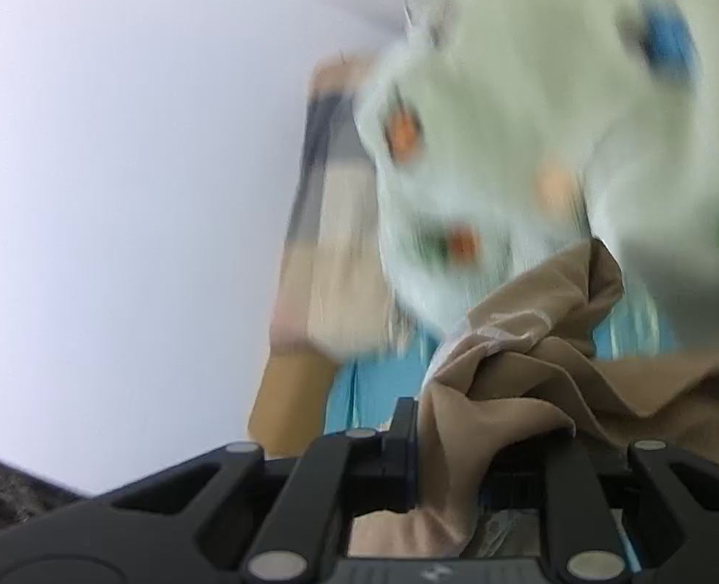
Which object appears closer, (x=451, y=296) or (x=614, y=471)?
(x=614, y=471)

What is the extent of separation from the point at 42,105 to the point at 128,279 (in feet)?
1.71

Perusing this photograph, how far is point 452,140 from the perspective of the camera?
0.36 meters

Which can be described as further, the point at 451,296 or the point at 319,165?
the point at 319,165

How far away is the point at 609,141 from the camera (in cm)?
26.4

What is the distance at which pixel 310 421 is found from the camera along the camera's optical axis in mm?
1311

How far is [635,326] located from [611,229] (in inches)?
7.64

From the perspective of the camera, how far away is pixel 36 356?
134.8 centimetres

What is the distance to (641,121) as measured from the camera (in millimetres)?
246

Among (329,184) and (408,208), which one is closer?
(408,208)

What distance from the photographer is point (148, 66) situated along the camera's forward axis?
3.897ft

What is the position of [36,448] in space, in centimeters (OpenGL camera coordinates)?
(-102.3, -48.3, -142.8)

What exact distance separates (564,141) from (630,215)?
0.07 m

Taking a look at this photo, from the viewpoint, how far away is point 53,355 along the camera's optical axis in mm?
1353

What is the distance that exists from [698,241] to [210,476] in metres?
0.22

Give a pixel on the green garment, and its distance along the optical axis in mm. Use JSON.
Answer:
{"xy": [685, 69], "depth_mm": 222}

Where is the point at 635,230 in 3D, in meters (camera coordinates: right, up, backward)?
(0.138, 0.031, -0.246)

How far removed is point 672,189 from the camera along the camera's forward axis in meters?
0.23
